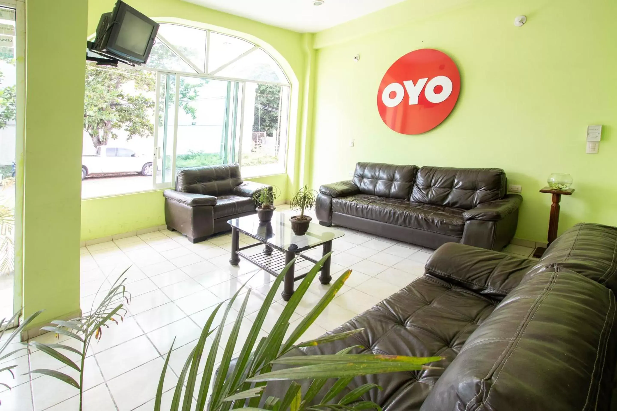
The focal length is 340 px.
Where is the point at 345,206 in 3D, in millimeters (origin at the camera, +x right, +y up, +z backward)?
(495, -13, -4621)

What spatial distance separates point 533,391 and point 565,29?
439 cm

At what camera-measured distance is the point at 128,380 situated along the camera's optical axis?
1.88m

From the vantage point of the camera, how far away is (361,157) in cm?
557

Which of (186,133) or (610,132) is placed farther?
(186,133)

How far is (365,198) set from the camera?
4.73 metres

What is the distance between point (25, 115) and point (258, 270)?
2144 mm

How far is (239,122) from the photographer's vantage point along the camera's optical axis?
5.54 m

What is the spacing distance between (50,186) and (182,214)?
2.08m

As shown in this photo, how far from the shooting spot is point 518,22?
3875 mm

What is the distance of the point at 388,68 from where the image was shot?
5.07 metres

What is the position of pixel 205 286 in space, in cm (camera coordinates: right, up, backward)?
(-90, -71, -299)

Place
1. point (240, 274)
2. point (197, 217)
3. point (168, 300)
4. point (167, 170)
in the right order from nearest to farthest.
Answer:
point (168, 300) → point (240, 274) → point (197, 217) → point (167, 170)

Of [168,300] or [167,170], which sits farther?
[167,170]

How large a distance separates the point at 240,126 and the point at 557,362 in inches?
211

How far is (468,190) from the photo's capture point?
417cm

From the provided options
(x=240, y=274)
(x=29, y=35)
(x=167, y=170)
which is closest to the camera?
(x=29, y=35)

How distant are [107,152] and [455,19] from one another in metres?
4.69

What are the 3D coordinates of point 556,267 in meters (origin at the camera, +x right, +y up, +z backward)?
(1.04, -0.26, -1.43)

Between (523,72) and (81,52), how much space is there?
14.2 ft

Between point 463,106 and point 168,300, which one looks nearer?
point 168,300

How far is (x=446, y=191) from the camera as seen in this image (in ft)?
14.3

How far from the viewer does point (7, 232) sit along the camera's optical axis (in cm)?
220
